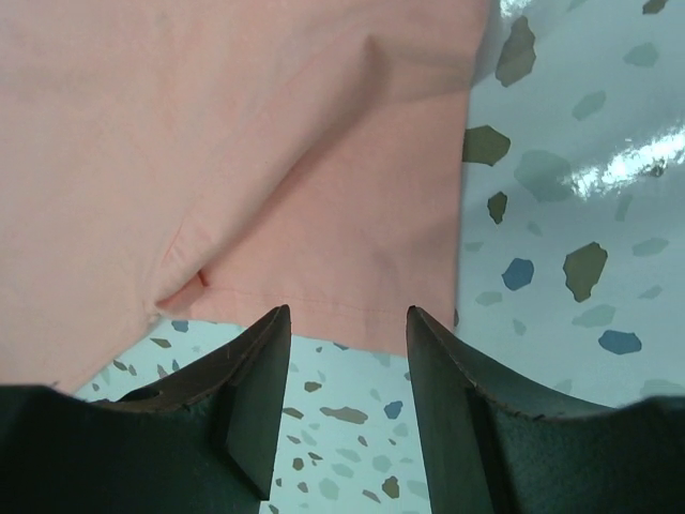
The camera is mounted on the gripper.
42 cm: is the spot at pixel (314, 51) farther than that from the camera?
No.
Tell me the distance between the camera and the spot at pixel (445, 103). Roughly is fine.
17 cm.
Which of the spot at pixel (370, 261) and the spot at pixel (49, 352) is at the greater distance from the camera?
The spot at pixel (49, 352).
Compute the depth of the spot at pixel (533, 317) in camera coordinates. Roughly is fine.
19 cm.
